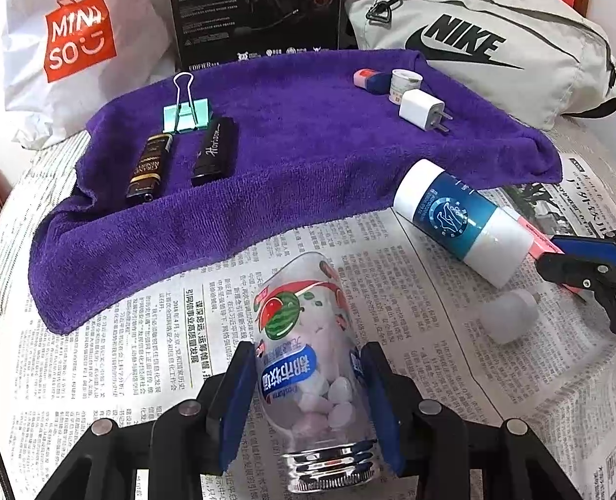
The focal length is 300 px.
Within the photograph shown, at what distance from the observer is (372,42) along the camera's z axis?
33.3 centimetres

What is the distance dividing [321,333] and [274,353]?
19mm

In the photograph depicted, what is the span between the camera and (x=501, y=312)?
123mm

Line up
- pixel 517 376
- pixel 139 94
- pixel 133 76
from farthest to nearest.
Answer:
pixel 133 76 → pixel 139 94 → pixel 517 376

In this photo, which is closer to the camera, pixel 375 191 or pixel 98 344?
pixel 98 344

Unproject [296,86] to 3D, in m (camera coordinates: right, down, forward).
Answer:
(-0.012, -0.171, 0.280)

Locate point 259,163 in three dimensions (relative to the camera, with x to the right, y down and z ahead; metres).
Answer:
(-0.033, -0.059, 0.196)

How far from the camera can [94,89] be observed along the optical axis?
0.24 meters

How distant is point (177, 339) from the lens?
0.13 meters

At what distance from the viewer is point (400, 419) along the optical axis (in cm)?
7.0

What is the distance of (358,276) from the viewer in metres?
0.15

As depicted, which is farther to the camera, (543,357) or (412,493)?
(543,357)

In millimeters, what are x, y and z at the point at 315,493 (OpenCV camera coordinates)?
(3, 88, 83)

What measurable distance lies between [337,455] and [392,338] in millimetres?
62

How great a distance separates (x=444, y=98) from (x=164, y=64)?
13.13 inches

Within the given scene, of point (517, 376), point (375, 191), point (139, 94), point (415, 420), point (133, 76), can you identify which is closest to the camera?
point (415, 420)

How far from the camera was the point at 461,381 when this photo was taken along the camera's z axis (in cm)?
11.1

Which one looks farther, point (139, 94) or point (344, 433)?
point (139, 94)

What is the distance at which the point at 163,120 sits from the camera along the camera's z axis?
0.797ft

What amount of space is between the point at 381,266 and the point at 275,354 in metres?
0.08

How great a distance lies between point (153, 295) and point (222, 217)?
0.181 feet

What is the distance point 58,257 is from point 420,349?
0.18 meters

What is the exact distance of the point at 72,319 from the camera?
125 millimetres
